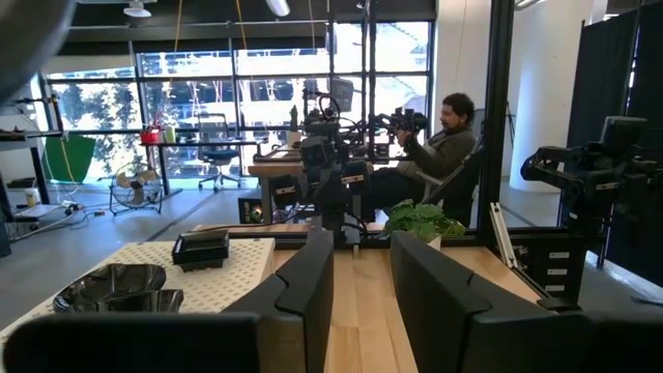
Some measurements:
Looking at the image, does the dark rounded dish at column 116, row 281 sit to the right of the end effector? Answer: No
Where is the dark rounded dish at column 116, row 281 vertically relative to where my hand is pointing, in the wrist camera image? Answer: 14.7 cm down
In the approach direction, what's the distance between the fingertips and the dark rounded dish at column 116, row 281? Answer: 18.8 cm
